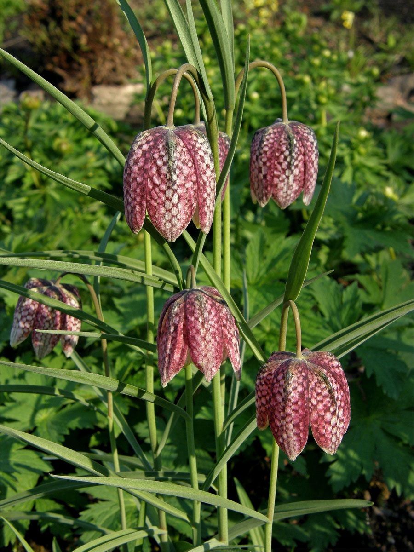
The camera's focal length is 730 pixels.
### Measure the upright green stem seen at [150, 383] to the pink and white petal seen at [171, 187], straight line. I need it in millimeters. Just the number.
103

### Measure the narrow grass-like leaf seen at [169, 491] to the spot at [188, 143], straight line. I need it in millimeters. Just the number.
120

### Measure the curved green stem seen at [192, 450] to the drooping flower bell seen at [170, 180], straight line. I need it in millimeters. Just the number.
116

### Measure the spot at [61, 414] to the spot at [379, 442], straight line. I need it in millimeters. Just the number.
175

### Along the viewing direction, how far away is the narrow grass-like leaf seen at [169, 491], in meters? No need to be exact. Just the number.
0.25

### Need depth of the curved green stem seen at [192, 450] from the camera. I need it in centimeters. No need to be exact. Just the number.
29

